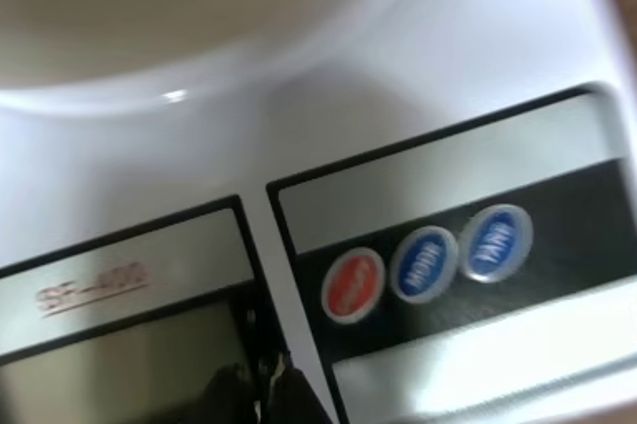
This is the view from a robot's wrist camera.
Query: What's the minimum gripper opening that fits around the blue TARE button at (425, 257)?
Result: 1.2 centimeters, roughly.
